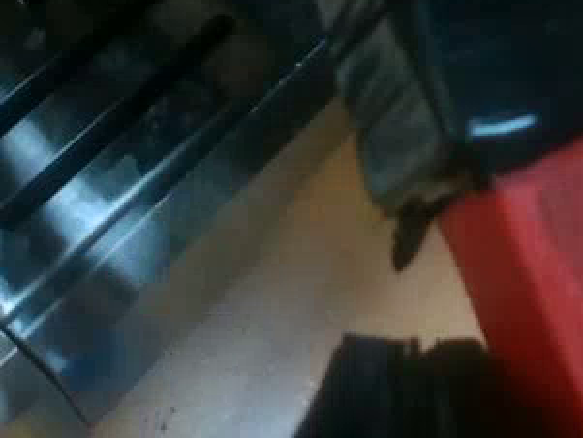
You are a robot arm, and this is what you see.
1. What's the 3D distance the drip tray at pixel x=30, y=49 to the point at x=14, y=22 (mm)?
About 7 mm.
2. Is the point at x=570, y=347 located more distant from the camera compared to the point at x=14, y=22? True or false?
False.
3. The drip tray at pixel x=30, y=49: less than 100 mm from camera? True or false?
False.
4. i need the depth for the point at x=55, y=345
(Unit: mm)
About 234 mm.
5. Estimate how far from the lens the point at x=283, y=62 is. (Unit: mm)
About 256 mm.
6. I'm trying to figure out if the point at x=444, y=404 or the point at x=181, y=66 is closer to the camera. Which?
The point at x=444, y=404.
